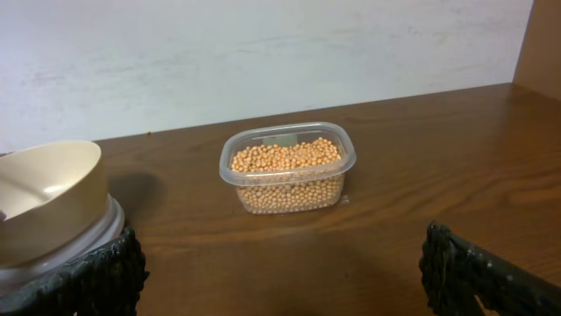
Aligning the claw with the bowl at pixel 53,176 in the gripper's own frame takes 12 inches left and 4 inches down.
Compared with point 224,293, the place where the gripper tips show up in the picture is higher.
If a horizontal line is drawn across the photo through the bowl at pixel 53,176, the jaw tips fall below it.
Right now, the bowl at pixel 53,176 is 16 inches from the gripper tips.
